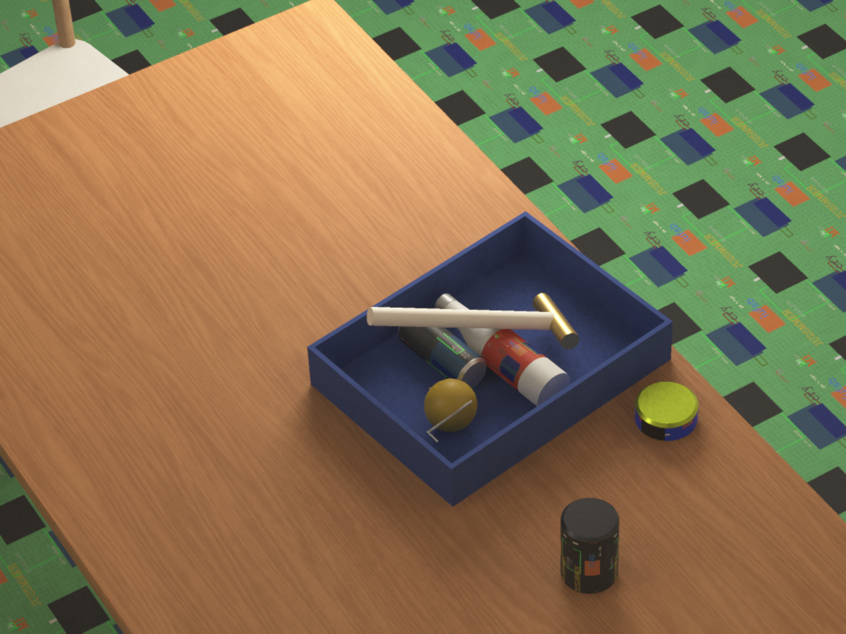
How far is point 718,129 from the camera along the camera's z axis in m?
5.088

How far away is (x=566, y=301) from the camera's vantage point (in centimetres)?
376.5

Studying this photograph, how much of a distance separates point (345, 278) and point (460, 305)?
20.7cm

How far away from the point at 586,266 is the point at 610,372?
0.198 meters

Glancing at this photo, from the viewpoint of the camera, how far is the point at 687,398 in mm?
3582

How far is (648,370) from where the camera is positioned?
365.8 cm

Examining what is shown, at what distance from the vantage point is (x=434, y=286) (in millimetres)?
3732

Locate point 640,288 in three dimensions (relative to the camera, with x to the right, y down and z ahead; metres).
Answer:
(0.392, -0.051, 4.792)

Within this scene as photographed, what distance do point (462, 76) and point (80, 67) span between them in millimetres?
936

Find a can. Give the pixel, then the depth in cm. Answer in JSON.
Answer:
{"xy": [666, 411], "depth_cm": 356.7}

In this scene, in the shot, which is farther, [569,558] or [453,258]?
[453,258]

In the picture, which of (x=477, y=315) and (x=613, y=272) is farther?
(x=613, y=272)

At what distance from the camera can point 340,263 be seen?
12.603ft

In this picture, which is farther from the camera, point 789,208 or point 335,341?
point 789,208

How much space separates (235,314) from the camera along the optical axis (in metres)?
3.775

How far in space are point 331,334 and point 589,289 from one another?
1.253 ft

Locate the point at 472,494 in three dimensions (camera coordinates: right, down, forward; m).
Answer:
(0.066, 0.235, 3.522)

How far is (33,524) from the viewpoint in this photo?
4.449 meters
